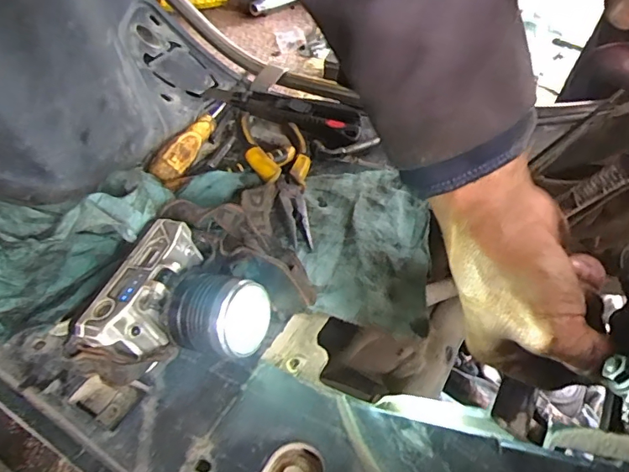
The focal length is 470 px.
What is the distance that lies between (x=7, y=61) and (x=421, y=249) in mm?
332

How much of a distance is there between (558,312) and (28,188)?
39.2 centimetres

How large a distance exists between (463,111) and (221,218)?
6.75 inches

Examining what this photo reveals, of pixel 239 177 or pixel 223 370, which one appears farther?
pixel 239 177

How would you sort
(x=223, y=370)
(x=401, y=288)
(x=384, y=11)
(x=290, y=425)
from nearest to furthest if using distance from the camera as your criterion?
(x=384, y=11) → (x=290, y=425) → (x=223, y=370) → (x=401, y=288)

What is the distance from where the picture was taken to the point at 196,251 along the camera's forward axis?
0.963 feet

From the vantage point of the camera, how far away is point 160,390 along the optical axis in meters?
0.268

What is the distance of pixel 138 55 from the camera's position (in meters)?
0.500

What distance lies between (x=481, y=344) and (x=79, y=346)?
21.7 cm

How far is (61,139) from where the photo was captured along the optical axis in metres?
0.383

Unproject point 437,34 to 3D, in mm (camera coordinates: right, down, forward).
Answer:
(54, -88, 206)

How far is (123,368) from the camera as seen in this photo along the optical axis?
0.251 meters

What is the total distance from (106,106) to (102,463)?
0.949ft

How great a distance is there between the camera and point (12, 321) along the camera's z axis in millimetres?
307

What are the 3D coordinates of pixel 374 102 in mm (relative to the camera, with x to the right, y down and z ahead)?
(29, -64, 226)

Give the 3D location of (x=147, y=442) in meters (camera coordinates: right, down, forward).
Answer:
(-0.087, 0.108, 0.246)

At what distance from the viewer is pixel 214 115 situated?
0.476 meters

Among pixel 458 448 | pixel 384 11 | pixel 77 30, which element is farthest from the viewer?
pixel 77 30

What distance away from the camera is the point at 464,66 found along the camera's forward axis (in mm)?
211

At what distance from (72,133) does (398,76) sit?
0.292m

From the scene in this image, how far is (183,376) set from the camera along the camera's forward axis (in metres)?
0.272

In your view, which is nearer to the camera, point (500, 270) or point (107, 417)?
point (500, 270)

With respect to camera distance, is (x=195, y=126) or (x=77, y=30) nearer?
(x=77, y=30)
